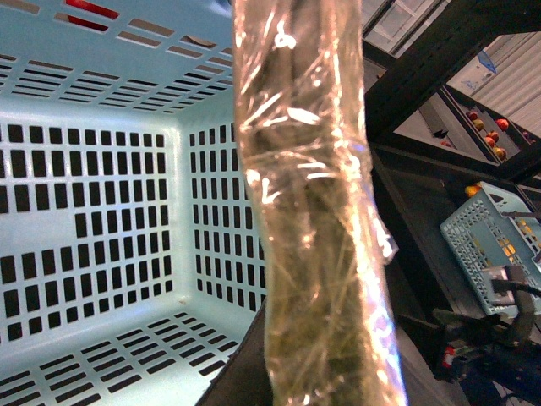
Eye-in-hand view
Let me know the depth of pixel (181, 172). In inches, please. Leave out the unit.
14.1
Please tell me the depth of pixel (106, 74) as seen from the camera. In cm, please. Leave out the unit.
23.8
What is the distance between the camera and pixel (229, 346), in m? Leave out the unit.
0.298
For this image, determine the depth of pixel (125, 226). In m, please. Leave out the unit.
0.331
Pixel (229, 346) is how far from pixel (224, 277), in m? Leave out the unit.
0.069
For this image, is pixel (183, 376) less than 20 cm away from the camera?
No.
